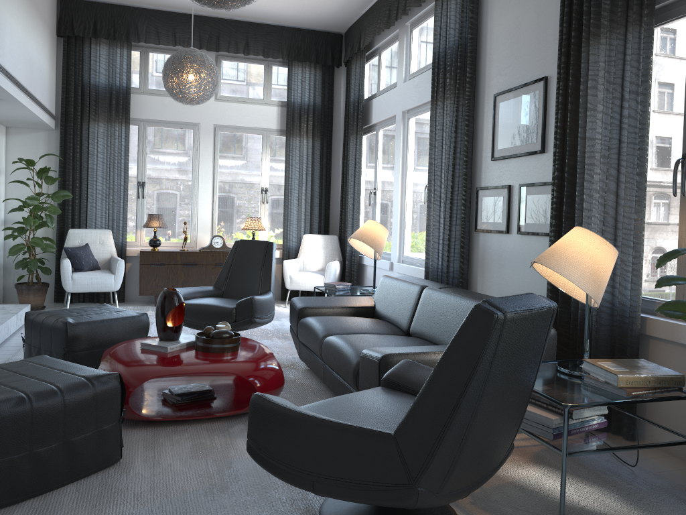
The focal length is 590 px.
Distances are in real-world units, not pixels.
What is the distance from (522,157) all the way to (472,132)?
633mm

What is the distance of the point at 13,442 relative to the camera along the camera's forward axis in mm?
2027

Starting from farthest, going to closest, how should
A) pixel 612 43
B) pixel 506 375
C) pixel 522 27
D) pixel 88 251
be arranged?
pixel 88 251 > pixel 522 27 > pixel 612 43 > pixel 506 375

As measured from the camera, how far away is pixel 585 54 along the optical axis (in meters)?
3.15

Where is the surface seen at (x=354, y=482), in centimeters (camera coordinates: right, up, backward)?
(3, -70, -167)

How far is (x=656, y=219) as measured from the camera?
288 cm

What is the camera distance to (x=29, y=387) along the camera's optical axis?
2.15 m

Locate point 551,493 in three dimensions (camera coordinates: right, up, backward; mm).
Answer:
(796, -991, -2264)

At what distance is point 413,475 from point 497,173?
2878mm

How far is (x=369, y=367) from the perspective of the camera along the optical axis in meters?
2.72

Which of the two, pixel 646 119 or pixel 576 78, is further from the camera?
pixel 576 78

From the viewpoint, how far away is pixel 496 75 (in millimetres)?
4171

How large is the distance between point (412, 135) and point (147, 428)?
3774mm

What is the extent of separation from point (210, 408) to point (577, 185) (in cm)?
227

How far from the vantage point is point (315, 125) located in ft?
23.8

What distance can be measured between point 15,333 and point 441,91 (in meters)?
3.97

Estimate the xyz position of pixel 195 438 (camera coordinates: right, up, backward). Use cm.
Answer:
(-67, -93, -268)

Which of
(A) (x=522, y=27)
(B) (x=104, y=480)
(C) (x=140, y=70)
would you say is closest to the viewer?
(B) (x=104, y=480)

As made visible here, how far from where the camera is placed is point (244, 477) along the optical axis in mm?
2301

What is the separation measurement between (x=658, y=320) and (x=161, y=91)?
18.9ft

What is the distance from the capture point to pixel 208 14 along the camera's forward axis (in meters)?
6.79

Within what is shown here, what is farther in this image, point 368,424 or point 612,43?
point 612,43

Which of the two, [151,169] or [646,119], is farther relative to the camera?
[151,169]
